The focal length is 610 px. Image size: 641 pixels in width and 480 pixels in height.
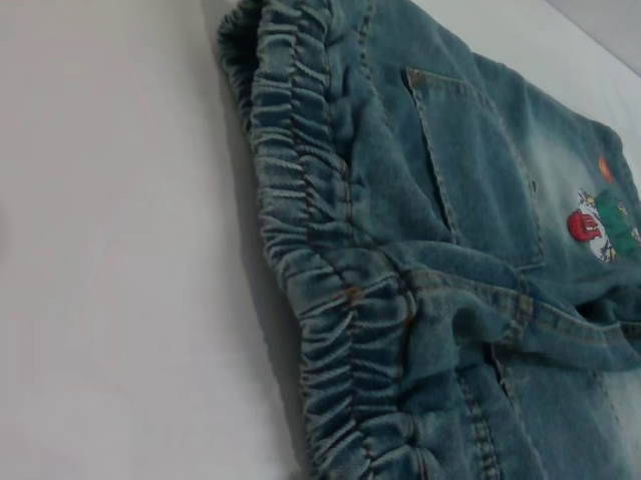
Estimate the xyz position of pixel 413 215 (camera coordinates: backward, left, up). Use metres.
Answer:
(-0.300, -0.046, 0.012)

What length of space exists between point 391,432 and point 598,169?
407 mm

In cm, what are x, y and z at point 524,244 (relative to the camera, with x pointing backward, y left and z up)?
(-40.7, -13.4, -0.3)

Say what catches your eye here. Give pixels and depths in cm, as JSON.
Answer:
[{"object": "pocket", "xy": [471, 170], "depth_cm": 38.5}, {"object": "waist", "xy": [322, 250], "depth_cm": 25.6}]

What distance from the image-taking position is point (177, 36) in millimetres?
270

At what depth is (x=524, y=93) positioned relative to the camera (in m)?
0.49

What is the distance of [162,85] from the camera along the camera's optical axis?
10.01 inches

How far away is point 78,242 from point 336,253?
0.331 ft

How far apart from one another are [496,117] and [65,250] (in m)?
0.33

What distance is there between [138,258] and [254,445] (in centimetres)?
8.1

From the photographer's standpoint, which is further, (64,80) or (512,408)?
(512,408)

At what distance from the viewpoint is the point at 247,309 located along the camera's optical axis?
0.805 ft

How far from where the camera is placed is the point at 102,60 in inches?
9.37

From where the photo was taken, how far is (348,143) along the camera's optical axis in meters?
0.29

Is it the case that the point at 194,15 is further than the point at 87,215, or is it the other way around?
the point at 194,15

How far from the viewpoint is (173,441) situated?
0.672 feet

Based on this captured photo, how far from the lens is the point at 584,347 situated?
338 mm

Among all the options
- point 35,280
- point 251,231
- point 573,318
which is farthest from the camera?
point 573,318
